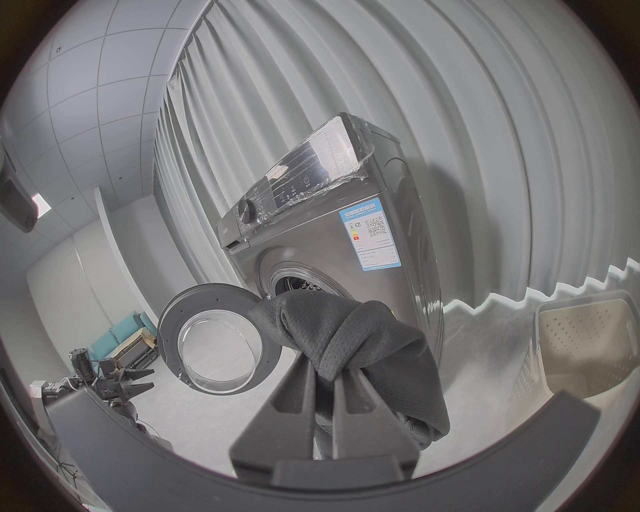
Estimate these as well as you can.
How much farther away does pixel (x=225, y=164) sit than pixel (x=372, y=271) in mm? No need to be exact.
822

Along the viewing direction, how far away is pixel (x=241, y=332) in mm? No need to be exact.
543

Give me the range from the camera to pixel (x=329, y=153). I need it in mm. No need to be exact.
222

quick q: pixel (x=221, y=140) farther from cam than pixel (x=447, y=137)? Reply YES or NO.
YES

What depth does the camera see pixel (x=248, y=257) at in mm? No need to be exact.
510

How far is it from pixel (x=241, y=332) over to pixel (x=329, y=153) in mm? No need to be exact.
597

